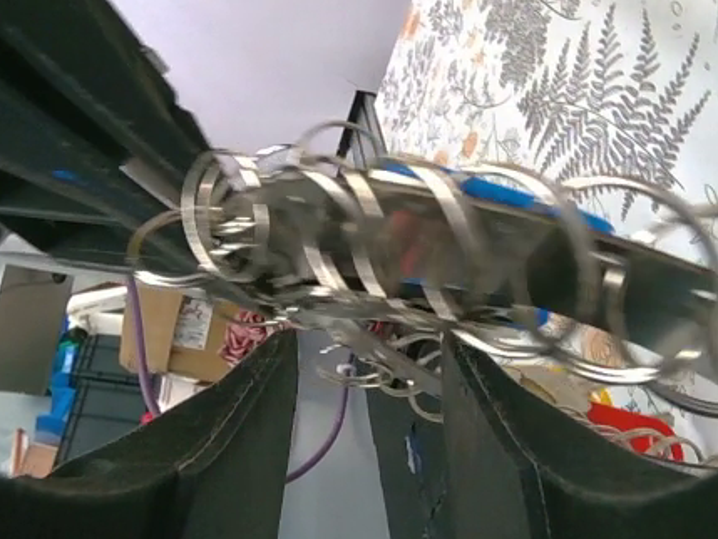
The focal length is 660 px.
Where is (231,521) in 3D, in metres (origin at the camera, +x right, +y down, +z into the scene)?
(-0.016, 0.032, 0.084)

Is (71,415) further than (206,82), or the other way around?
(71,415)

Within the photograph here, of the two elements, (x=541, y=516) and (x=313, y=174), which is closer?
(x=541, y=516)

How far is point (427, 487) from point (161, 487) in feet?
1.24

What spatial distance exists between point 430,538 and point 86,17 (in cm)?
35.0

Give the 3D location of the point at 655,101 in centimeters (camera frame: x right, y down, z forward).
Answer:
(12.5, -7.1, 27.1)

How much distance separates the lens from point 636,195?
27.2 centimetres

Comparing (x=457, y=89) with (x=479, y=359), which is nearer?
(x=479, y=359)

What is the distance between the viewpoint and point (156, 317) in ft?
3.57

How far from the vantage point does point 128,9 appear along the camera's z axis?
703 mm

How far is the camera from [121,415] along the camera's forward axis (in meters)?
2.67

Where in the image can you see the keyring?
[509,253]

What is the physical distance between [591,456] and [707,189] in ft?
0.63

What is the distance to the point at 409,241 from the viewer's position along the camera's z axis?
3.99 inches

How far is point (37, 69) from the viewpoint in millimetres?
134

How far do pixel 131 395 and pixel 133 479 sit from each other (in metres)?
2.87

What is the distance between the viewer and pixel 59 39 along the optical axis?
134mm

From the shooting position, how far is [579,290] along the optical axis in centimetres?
9.5
